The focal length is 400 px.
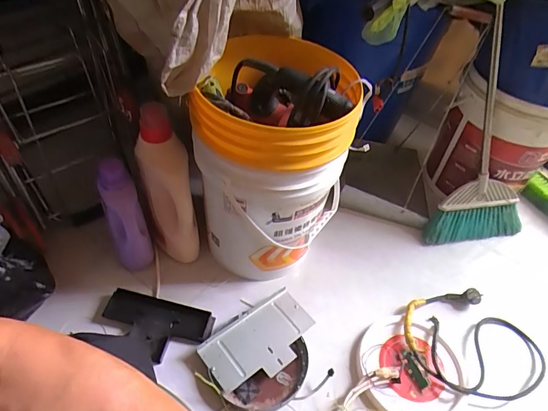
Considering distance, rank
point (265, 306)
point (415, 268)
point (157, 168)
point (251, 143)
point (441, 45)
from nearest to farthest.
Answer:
1. point (251, 143)
2. point (157, 168)
3. point (265, 306)
4. point (415, 268)
5. point (441, 45)

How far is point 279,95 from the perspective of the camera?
749mm

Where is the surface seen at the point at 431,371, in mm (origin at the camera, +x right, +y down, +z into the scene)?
(322, 341, 825)

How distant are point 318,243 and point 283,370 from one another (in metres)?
0.340

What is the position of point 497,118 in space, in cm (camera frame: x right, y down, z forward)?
(51.9, -20.1, 93.3)

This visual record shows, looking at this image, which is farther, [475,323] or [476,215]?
[476,215]

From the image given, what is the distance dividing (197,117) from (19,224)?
0.521m

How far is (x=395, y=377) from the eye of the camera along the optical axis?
2.627 ft

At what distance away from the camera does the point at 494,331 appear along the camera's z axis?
914mm

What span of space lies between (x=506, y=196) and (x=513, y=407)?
1.706 feet

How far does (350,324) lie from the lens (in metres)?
0.892

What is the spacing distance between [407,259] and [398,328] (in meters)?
0.199

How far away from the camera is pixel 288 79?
68.0cm

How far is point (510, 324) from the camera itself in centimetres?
92.2

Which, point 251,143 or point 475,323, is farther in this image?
point 475,323

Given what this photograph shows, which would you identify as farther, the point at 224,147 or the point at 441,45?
the point at 441,45

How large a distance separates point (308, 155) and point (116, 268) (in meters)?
0.578

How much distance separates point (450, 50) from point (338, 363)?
0.910 metres

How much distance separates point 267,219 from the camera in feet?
2.548

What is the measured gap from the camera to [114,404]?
0.986ft

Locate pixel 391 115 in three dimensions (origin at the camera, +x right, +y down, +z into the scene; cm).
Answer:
(34.6, -26.7, 118.8)

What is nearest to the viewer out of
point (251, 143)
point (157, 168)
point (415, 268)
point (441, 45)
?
point (251, 143)

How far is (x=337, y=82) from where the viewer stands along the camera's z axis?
2.391ft
